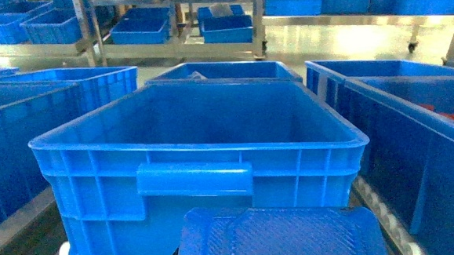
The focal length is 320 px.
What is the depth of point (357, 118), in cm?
62.1
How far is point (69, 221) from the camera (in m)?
0.32
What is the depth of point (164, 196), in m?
0.30
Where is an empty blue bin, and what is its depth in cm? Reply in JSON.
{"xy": [197, 170], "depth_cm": 27.1}
